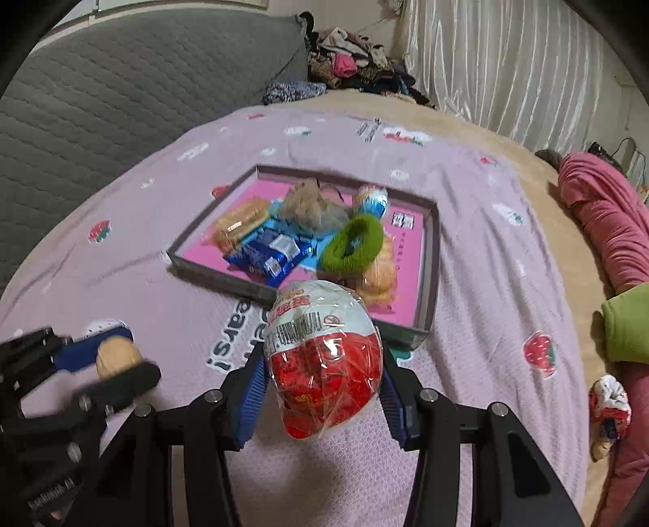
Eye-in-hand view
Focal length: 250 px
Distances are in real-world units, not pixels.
> So how far is the spot at 379,212 from the spot at 394,465?
0.269 metres
> For this image, determine the depth of the spot at 241,222.
0.296 metres
> Length of the straight line joining the spot at 133,140 and the spot at 255,268?
0.686 metres
> Guess how far the spot at 255,268 is from the lens.
0.263 metres
> Say the depth of the spot at 379,212.
0.290 metres
> I need to know which of the spot at 474,209 and the spot at 133,140 is farther from the camera.
the spot at 133,140
> How far does the spot at 394,465 lie from the point of view of this shot?
0.150 metres
